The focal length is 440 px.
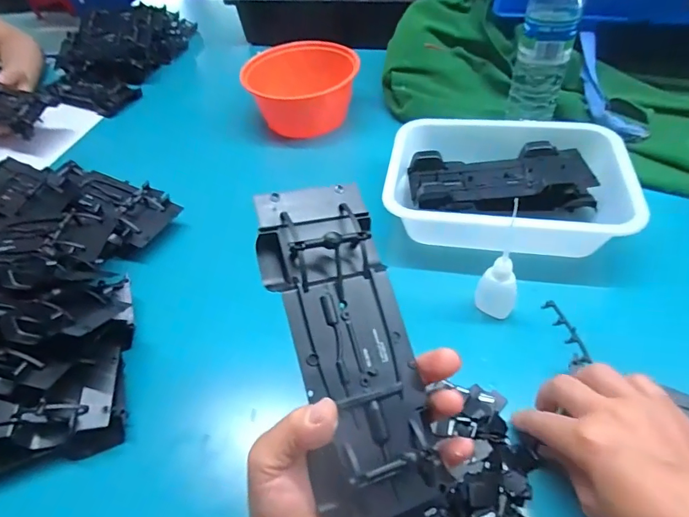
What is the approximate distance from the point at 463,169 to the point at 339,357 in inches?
13.17

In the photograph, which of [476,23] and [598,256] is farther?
[476,23]

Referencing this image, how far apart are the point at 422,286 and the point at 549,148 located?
0.713 feet

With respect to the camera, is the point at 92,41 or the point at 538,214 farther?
the point at 92,41

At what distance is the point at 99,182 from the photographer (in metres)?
0.550

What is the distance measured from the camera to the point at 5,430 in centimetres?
32.3

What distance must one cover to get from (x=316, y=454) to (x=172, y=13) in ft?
3.106

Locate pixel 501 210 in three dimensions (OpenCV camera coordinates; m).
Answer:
(0.172, -0.052, 0.479)

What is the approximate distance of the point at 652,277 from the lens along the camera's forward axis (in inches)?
17.65

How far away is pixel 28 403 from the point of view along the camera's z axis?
1.101 feet

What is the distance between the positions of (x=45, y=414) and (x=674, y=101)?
80.9cm

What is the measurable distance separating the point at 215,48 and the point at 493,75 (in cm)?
62.3

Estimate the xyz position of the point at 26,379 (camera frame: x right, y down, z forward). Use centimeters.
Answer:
(-23.8, 9.0, 32.6)

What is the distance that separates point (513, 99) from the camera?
56.7cm

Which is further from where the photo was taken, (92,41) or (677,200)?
(92,41)

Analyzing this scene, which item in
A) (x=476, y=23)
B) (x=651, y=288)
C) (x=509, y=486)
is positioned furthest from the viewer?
(x=476, y=23)

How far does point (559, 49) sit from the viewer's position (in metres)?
0.503

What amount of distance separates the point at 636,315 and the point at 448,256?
19.8 centimetres

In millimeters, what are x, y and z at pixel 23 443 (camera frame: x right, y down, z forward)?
(-244, 141, 331)

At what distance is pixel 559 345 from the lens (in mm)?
387

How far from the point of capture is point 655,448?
24.2cm

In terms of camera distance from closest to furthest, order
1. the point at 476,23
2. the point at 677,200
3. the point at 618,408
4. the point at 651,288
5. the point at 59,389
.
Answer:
the point at 618,408 → the point at 59,389 → the point at 651,288 → the point at 677,200 → the point at 476,23

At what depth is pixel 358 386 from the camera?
24.6cm
